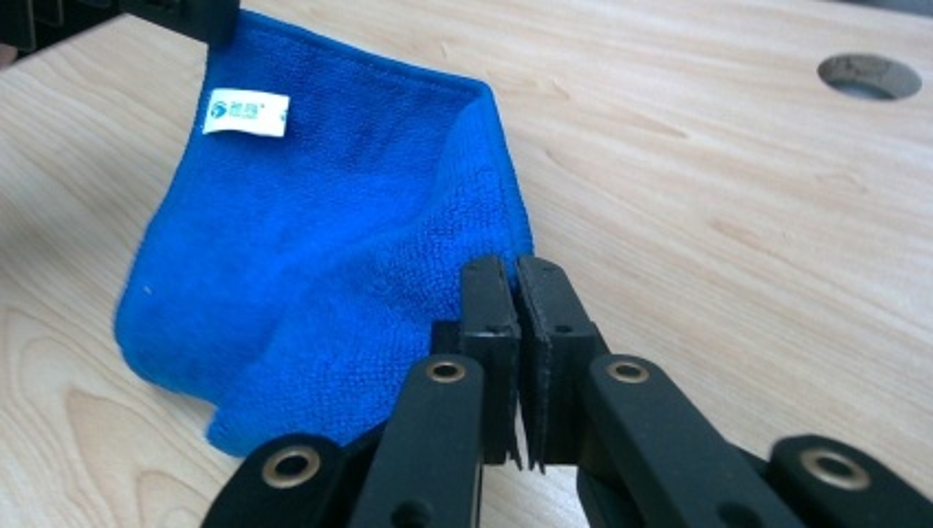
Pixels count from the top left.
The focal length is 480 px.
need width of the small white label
1.8 cm.
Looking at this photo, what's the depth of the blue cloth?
21.9 cm.
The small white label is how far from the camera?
21.3 cm.
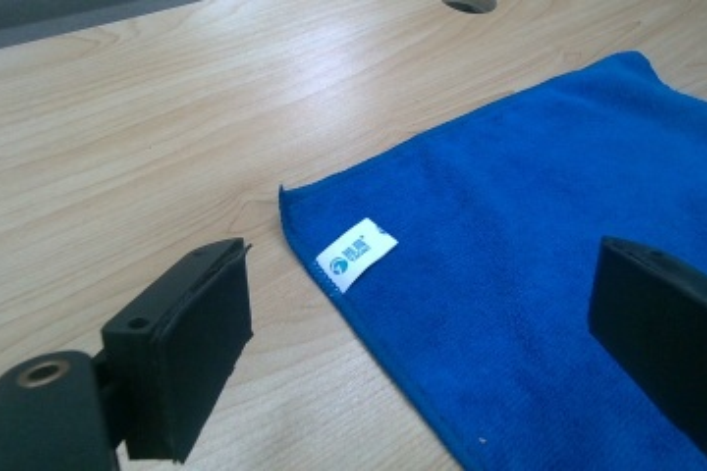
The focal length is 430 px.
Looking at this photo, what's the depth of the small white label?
19.8 cm.
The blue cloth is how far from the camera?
25.2 cm.
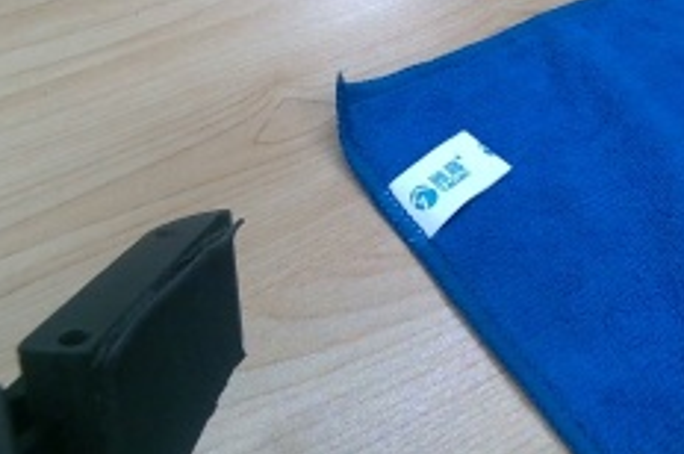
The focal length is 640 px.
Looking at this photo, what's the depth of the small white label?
19.4 cm.
